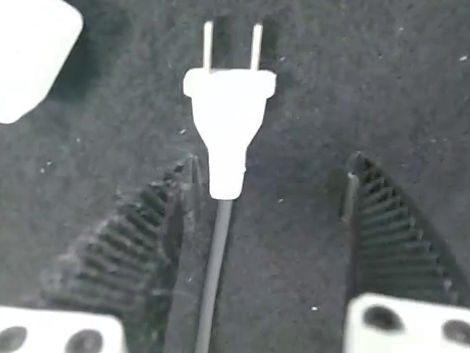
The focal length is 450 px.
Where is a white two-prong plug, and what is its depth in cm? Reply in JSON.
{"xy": [230, 98], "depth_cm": 12.0}
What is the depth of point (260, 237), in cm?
14.9
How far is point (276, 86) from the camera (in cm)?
13.1
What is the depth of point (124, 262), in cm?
9.0
